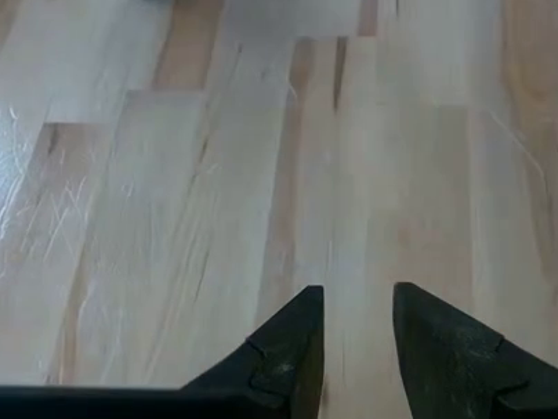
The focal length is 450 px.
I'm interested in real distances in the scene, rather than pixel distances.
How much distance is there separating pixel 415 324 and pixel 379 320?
0.321 feet

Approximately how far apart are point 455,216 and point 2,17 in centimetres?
29.1

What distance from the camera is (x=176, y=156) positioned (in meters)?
0.226

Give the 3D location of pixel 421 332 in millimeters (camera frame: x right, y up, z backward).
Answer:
(26, -23, -80)

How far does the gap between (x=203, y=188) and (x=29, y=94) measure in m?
0.124

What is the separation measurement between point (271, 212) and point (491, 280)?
0.098 metres

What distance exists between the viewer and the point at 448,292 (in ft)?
0.579

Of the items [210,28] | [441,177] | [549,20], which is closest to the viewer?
[441,177]

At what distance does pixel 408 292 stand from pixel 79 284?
16.5 centimetres

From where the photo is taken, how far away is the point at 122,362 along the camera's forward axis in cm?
19.1

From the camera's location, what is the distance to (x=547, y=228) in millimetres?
178

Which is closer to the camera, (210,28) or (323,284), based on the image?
(323,284)

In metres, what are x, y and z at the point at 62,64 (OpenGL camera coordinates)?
(-0.122, 0.082, -0.265)

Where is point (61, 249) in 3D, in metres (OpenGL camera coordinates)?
(-0.102, -0.019, -0.218)

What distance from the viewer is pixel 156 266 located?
0.674 ft

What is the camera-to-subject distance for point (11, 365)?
0.656 feet

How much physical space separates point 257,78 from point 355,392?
15.9 cm

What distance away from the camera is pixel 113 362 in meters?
0.192

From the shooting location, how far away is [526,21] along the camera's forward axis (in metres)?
0.219

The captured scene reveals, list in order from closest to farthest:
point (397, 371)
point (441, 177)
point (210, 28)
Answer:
point (397, 371), point (441, 177), point (210, 28)

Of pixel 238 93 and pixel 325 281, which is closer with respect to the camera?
pixel 325 281

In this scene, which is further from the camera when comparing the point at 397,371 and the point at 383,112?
the point at 383,112

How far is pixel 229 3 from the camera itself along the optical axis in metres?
0.260
